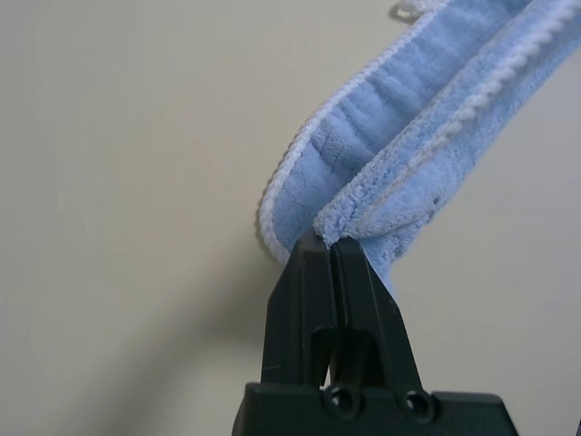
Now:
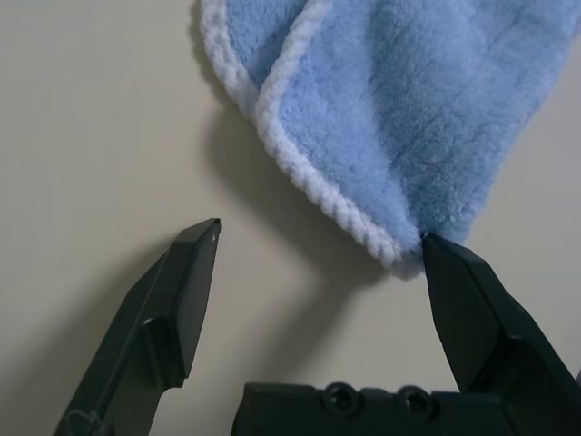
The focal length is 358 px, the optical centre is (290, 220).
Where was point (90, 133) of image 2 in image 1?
[208, 292]
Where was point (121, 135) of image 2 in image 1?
[224, 290]
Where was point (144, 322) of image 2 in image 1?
on the gripper
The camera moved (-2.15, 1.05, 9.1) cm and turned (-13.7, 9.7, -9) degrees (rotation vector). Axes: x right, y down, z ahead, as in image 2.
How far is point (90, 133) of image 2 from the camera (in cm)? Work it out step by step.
Match in image 1: (208, 292)
Lens distortion: small
Without the rotation = (208, 292) rotated by (13.7, -9.7, 9) degrees = (139, 188)
Parallax in y = 188 - 133 = 55 px
Pixels from centre = 188 - 220 = -32 px
Depth = (focal length * move down - pixels from centre * move ahead) / parallax = (358 * 1.05 - (-32) * 9.1) / 55 = (375.9 - (-291.2)) / 55 = 667.1 / 55 = 12.1 cm
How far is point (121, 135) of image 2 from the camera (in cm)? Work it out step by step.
Match in image 1: (224, 290)
Lens distortion: small
Without the rotation = (224, 290) rotated by (13.7, -9.7, 9) degrees = (156, 189)
Parallax in y = 189 - 135 = 54 px
Pixels from centre = 189 - 220 = -31 px
Depth = (focal length * move down - pixels from centre * move ahead) / parallax = (358 * 1.05 - (-31) * 9.1) / 54 = (375.9 - (-282.1)) / 54 = 658 / 54 = 12.2 cm
